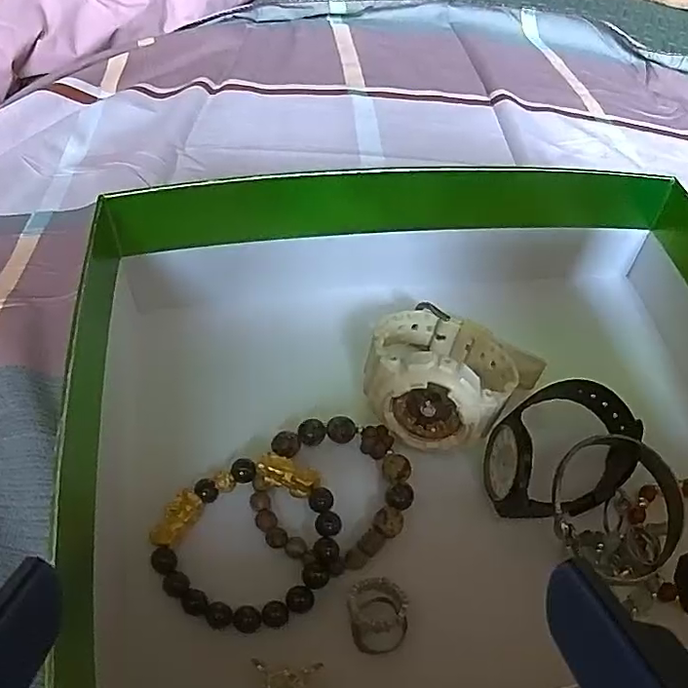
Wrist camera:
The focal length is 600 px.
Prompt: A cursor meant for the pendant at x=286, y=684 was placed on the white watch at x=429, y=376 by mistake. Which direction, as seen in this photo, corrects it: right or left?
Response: left

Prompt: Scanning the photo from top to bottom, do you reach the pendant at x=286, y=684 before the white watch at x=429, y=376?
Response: no

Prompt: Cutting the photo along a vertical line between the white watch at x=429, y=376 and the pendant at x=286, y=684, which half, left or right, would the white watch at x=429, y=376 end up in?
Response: right

